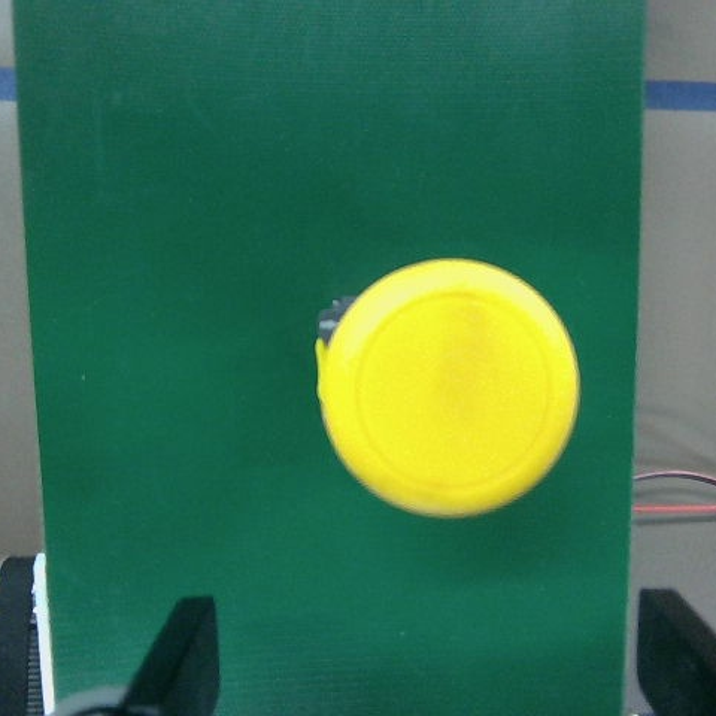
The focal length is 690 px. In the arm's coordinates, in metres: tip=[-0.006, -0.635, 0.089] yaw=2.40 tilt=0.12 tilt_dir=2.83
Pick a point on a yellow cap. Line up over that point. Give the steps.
Yellow cap: at (446, 387)
Going straight down, the gripper lands at: (409, 577)
Gap right in the image: about 0.002 m
Gap up in the image: about 0.054 m
Image right, in the arm's axes = (cos(yaw), sin(yaw)) = (cos(2.40), sin(2.40)) = (-0.737, 0.675)
Image up, in the arm's axes = (-sin(yaw), cos(yaw)) = (-0.675, -0.737)
Move = gap right * image right + gap up * image up = 0.002 * (-0.737, 0.675) + 0.054 * (-0.675, -0.737) = (-0.038, -0.038) m
Goal = tip + move = (-0.006, -0.635) + (-0.038, -0.038) = (-0.044, -0.673) m
Distance to move = sqrt((-0.038)^2 + (-0.038)^2) = 0.054 m
Lined up already (within 0.02 m)? 0.054 >= 0.02, so no
